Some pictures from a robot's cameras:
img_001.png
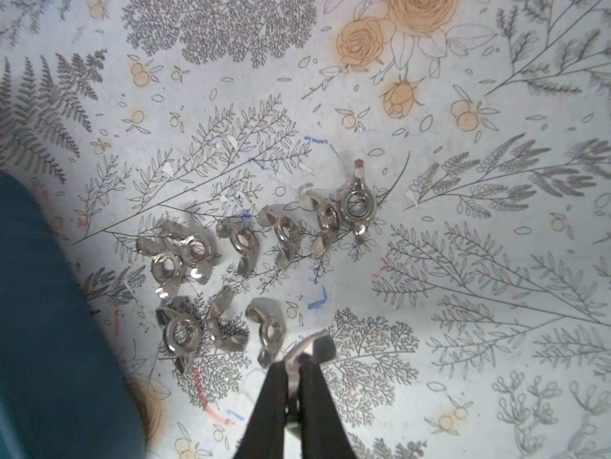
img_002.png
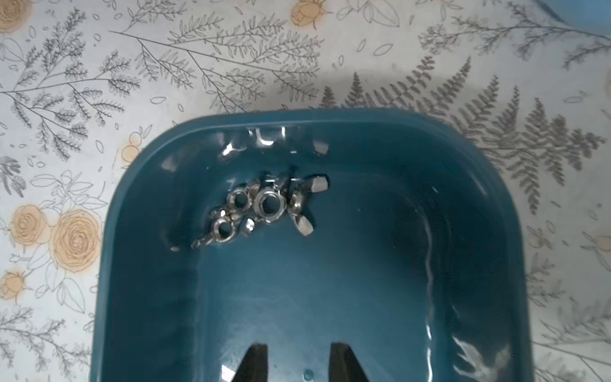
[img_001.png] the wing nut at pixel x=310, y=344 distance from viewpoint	0.10 metres
